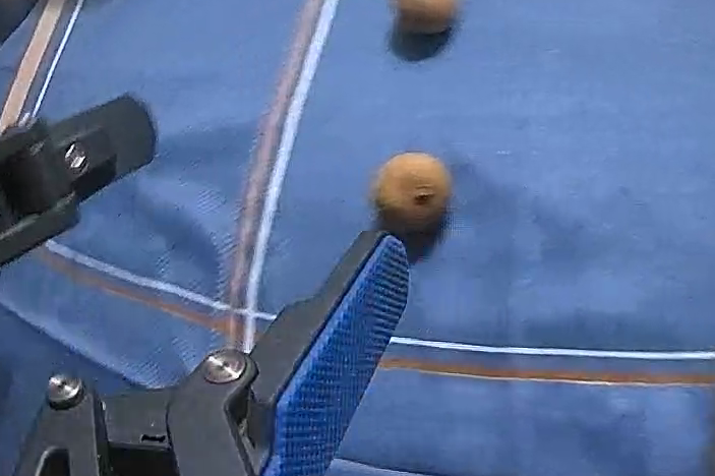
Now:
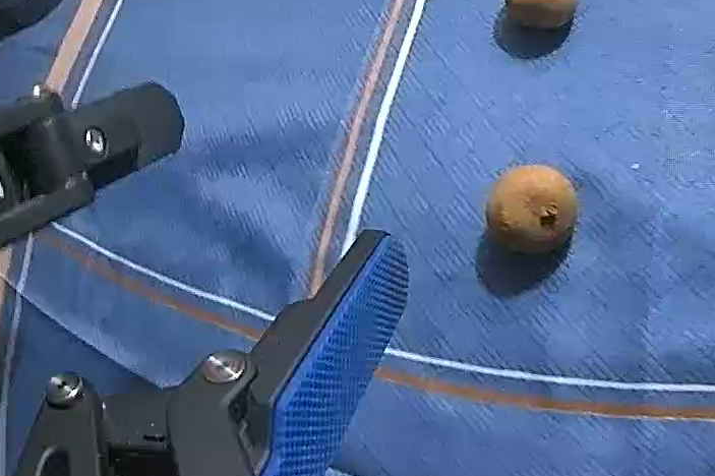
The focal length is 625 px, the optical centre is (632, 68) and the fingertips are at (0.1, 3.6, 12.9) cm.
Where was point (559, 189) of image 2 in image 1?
[433, 173]
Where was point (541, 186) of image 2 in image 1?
[415, 171]
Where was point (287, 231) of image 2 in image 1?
[213, 222]
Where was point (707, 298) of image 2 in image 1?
[568, 271]
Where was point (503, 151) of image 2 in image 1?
[392, 143]
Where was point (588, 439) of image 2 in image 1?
[465, 399]
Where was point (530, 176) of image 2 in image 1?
[407, 163]
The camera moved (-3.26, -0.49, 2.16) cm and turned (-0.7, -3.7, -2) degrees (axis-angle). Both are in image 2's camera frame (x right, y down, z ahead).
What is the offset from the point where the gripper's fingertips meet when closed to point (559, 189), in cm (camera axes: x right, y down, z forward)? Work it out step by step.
In image 1: (433, 173)
Lens distortion: too large to triangulate
Depth by eye ≈ 17.5 cm
Right of the camera = (x − centre x) × depth / focal length = (559 − 632) × 17.5 / 625 = -2.0 cm
Down from the camera = (y − centre y) × depth / focal length = (189 − 68) × 17.5 / 625 = 3.4 cm
Offset = (right, down, depth) − fingertips = (-2.0, 3.4, 17.5) − (0.1, 3.6, 12.9) = (-2.1, -0.2, 4.6) cm
If I closed now, would that point be between the fingertips? no
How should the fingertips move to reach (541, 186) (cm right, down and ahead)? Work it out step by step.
In image 1: (415, 171)
Lens distortion: too large to triangulate
Depth by eye ≈ 17.3 cm
Right of the camera ≈ -2.6 cm
Down from the camera ≈ 3.4 cm
Offset = (right, down, depth) − fingertips = (-2.6, 3.4, 17.3) − (0.1, 3.6, 12.9) = (-2.7, -0.2, 4.4) cm
If I closed now, would that point be between the fingertips? no
